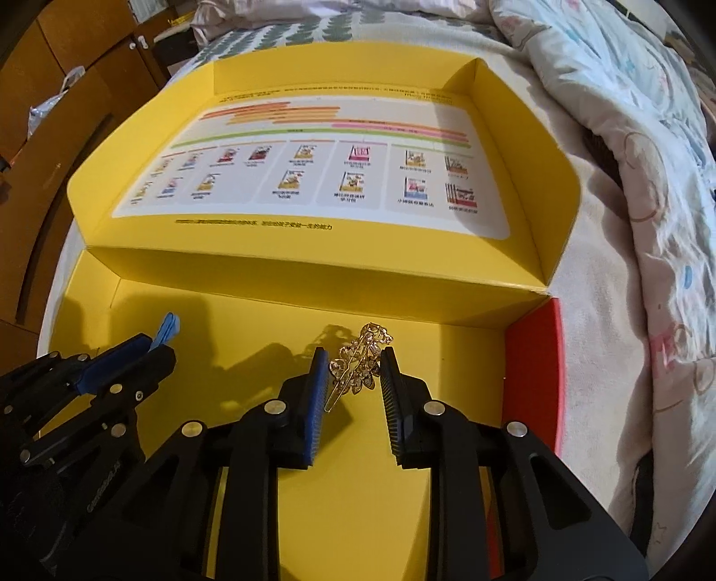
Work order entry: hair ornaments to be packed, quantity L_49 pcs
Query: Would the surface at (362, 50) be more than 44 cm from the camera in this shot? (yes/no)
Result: No
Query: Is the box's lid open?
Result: Yes, it's open
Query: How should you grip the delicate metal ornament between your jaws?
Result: Gently, without bending its thin metalwork
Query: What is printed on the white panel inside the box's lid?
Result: Coloured bars, small pictures and text
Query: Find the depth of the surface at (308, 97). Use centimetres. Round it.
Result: 22 cm
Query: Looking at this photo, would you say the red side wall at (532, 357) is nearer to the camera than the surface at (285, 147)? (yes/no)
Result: Yes
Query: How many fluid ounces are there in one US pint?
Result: There are 16 US fluid ounces in one US pint.
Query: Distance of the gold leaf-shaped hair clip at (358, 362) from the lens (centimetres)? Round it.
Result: 13 cm
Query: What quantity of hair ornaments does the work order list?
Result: The work order lists L_49 pcs.
